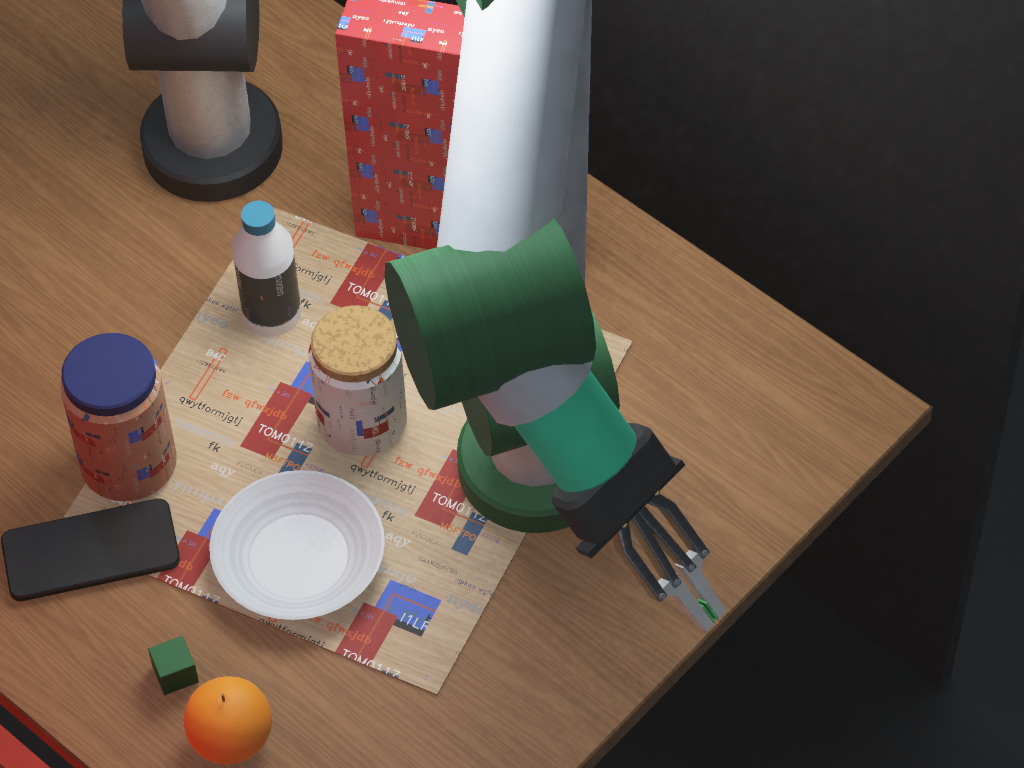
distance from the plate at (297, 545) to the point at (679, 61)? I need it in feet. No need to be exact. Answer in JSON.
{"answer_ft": 2}

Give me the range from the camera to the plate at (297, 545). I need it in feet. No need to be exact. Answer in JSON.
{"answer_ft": 9}

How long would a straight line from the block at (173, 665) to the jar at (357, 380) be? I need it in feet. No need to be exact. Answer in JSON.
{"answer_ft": 1}

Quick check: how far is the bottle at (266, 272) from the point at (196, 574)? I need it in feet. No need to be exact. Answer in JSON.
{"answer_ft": 1}

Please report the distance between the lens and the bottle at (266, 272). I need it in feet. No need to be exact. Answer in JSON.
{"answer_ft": 9}

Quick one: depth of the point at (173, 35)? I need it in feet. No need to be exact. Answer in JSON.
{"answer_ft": 9}

